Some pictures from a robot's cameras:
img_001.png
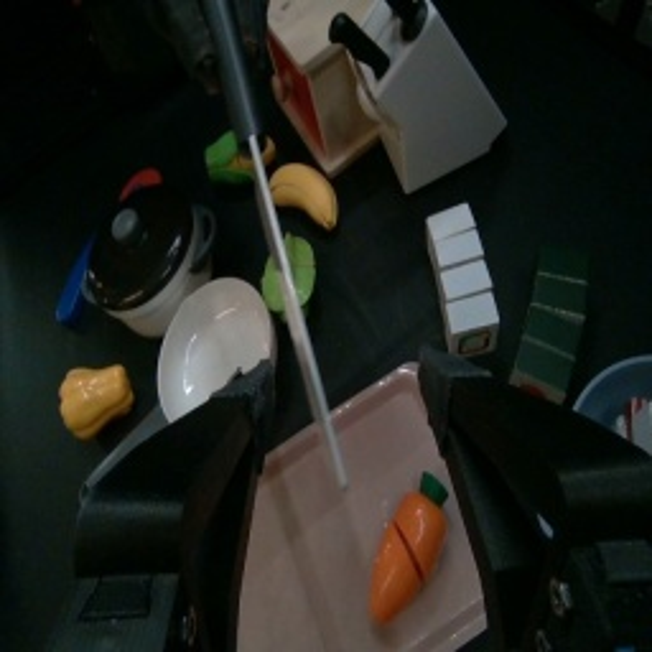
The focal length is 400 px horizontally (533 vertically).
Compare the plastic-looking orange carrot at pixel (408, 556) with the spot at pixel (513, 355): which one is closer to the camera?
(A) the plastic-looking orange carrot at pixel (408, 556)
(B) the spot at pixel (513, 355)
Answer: A
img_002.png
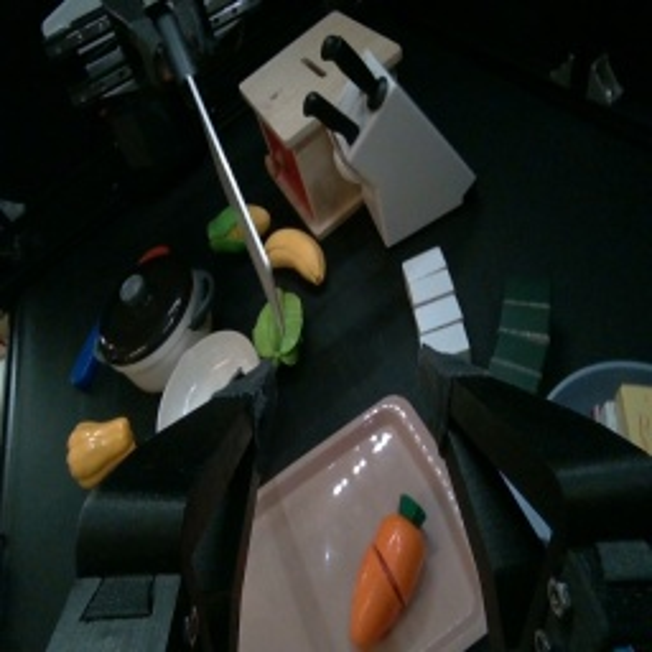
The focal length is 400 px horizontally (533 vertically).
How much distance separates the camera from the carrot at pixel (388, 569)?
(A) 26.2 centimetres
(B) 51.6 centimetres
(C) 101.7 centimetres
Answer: A
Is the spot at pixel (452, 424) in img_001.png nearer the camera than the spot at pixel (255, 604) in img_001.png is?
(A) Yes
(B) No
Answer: A
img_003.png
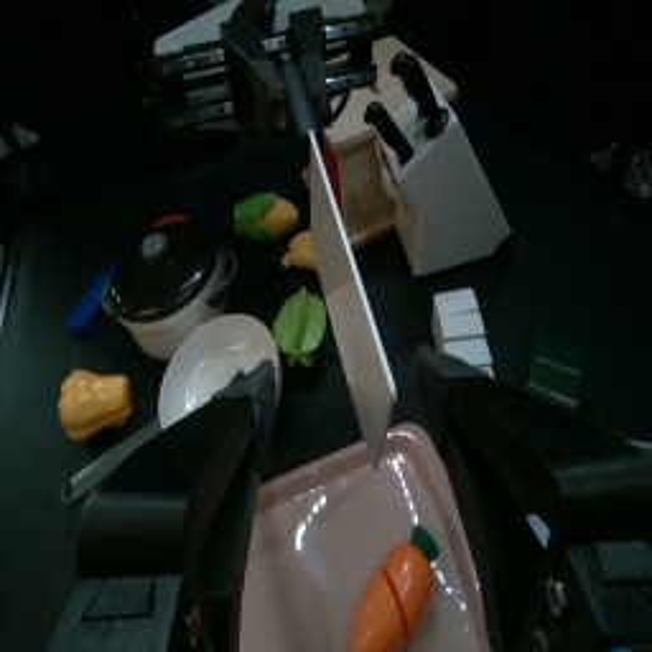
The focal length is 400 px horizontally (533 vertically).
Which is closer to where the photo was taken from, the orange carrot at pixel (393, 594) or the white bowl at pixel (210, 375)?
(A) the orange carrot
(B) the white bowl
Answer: A
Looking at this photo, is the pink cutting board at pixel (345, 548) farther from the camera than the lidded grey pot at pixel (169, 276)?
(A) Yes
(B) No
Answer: B
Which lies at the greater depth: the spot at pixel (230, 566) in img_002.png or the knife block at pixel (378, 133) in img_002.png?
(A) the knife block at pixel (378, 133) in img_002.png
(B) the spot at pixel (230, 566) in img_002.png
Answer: A
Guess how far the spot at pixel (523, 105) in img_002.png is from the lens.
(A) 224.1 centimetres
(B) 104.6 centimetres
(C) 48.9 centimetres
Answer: C
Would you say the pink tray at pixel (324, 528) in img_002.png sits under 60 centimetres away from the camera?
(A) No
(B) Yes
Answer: B
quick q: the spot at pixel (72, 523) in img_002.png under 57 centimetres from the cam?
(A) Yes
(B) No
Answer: A
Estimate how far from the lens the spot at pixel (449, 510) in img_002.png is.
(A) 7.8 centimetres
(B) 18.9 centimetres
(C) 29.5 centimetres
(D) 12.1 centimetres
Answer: C
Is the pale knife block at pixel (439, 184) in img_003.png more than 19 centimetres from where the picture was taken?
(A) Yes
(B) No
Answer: A
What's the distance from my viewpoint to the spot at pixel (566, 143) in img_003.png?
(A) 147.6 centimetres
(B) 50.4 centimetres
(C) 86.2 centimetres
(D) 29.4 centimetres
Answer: B
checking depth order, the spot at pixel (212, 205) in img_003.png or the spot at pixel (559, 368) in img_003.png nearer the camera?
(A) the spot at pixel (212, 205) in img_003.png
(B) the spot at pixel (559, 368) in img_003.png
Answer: B
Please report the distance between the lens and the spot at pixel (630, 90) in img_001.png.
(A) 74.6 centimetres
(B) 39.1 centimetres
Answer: B
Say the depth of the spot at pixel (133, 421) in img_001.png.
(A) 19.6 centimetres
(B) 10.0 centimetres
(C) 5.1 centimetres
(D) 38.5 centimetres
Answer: D
